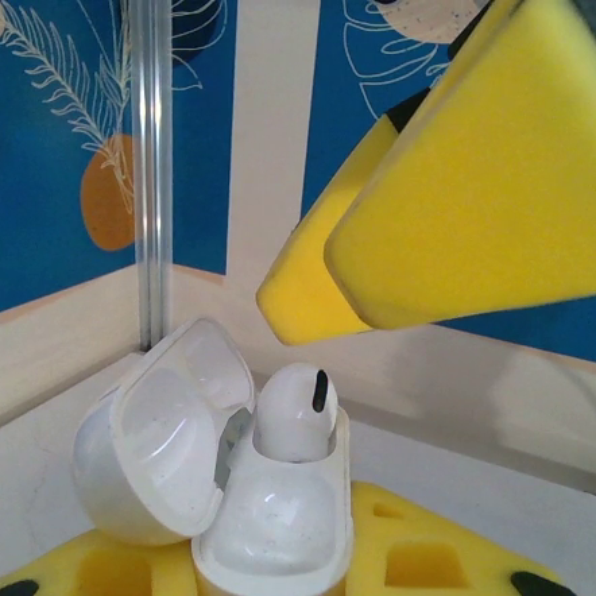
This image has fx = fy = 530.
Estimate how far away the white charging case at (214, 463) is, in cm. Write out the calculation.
Real span ≈ 3.8 cm
Edge pixels: (128, 374), (338, 592)
Span in the image = √((338 − 128)² + (592 − 374)²) = 303 px
Depth = focal length × real span / span in the image = 530 × 3.8 / 303 = 6.6 cm
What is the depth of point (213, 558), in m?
0.06
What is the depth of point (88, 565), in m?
0.07
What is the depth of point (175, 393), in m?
0.08
